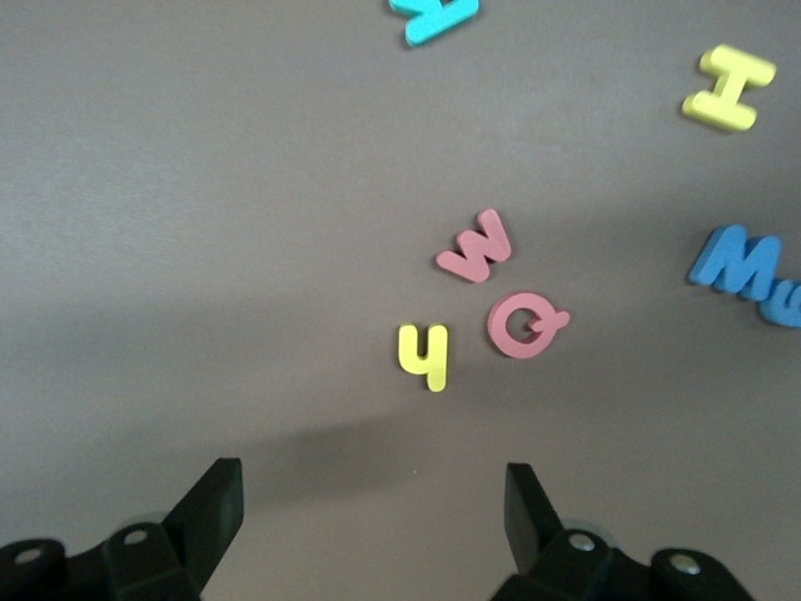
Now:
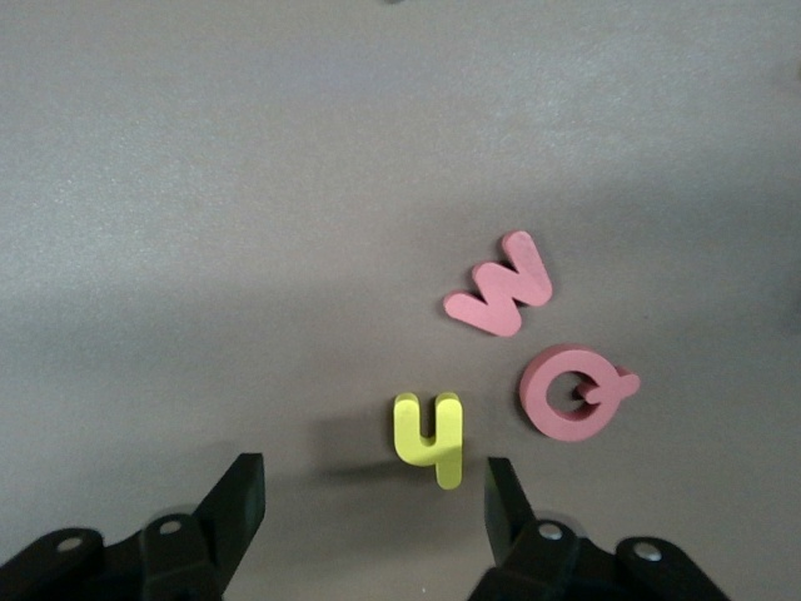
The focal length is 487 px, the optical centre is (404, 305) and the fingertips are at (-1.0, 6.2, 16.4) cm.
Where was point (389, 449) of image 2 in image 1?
[395, 361]
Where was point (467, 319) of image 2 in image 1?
[453, 270]
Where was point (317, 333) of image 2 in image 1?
[346, 279]
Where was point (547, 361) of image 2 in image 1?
[506, 300]
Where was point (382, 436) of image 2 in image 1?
[390, 353]
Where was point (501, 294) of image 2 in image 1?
[476, 253]
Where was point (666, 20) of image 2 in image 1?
[590, 70]
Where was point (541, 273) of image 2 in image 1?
[503, 239]
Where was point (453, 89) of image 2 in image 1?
[447, 110]
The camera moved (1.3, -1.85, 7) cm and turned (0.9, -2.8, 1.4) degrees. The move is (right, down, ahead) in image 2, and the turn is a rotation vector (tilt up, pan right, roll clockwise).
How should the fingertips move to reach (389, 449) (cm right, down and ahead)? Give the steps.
Match in image 1: (395, 361)
Lens distortion: small
Corrected for the turn = (395, 361) rotated by (-0.9, 2.8, -1.4) degrees = (420, 369)
Disparity in y = 369 - 449 = -80 px
Pixels from centre = 369 - 305 = 64 px
Depth = (focal length * move down - pixels from centre * move ahead) / disparity = (487 * (-1.85) - 64 * 7) / (-80) = (-900.95 - 448) / (-80) = -1348.95 / (-80) = 16.9 cm
Right of the camera = (x - centre x) * depth / focal length = (389 - 404) * 16.9 / 487 = -0.5 cm
Down from the camera = (y - centre y) * depth / focal length = (449 - 305) * 16.9 / 487 = 5.0 cm
Offset = (right, down, depth) - fingertips = (-0.5, 5.0, 16.9) - (-1.0, 6.2, 16.4) = (0.5, -1.2, 0.5) cm
Between the fingers? maybe
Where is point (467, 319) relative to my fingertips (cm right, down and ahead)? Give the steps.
Match in image 1: (453, 270)
Lens distortion: small
Corrected for the turn = (453, 270) rotated by (-0.9, 2.8, -1.4) degrees = (476, 276)
Disparity in y = 276 - 319 = -43 px
Pixels from centre = 276 - 305 = -29 px
Depth = (focal length * move down - pixels from centre * move ahead) / disparity = (487 * (-1.85) - (-29) * 7) / (-43) = (-900.95 - (-203)) / (-43) = -697.95 / (-43) = 16.2 cm
Right of the camera = (x - centre x) * depth / focal length = (467 - 404) * 16.2 / 487 = 2.1 cm
Down from the camera = (y - centre y) * depth / focal length = (319 - 305) * 16.2 / 487 = 0.5 cm
Offset = (right, down, depth) - fingertips = (2.1, 0.5, 16.2) - (-1.0, 6.2, 16.4) = (3.1, -5.7, -0.2) cm
Between the fingers? no
